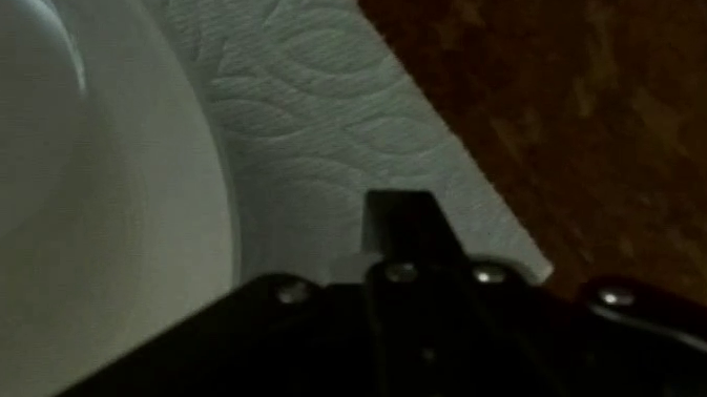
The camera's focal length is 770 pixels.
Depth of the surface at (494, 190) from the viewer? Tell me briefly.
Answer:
About 20.8 centimeters.
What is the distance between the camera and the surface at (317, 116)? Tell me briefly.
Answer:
About 19.5 centimeters.
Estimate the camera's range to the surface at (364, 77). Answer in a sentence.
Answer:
It's about 19.2 centimeters away.
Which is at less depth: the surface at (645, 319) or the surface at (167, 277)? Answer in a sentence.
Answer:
That would be the surface at (645, 319).
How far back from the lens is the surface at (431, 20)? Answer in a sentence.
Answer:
The camera is 18.9 centimeters from the surface at (431, 20).
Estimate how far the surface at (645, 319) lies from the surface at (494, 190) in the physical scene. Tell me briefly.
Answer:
Estimated: 9.0 centimeters.
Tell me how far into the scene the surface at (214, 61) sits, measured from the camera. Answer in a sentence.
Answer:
I'd estimate 18.6 centimeters.
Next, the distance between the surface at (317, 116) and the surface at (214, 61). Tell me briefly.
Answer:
approx 2.9 centimeters
